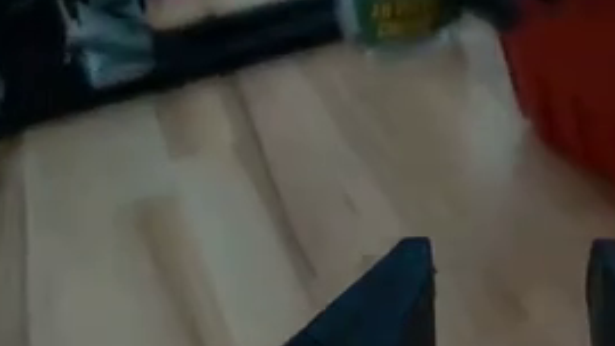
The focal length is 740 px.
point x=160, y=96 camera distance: 23.5in
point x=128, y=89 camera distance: 23.5in
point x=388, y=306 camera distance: 3.2in
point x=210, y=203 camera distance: 18.9in
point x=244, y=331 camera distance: 15.3in
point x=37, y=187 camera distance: 20.7in
